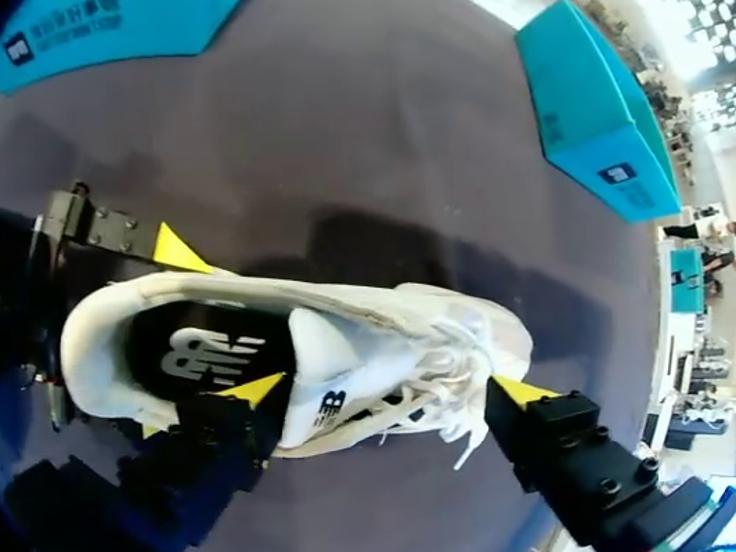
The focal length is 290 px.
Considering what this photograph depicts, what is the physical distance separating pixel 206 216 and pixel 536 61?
0.495 m

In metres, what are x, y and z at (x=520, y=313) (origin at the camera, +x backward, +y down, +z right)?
(-0.270, 0.039, 0.157)

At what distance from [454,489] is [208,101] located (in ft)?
1.369

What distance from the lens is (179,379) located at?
12.6 cm

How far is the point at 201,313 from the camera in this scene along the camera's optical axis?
5.50 inches

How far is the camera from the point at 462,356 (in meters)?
0.140

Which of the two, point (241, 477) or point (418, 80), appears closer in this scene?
point (241, 477)

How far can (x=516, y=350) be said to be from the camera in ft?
0.618

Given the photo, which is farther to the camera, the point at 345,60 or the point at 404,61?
the point at 404,61

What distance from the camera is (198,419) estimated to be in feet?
0.218

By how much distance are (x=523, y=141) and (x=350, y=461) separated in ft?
1.286

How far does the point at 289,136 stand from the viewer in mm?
199

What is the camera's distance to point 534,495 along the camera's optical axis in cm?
27.5

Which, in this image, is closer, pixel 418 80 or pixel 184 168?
pixel 184 168

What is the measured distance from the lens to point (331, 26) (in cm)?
21.8

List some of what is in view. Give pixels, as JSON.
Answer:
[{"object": "floppy tongue", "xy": [323, 363]}]

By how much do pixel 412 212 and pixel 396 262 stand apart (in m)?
0.045

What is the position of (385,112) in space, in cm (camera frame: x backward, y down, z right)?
(-23.0, -14.5, 1.3)
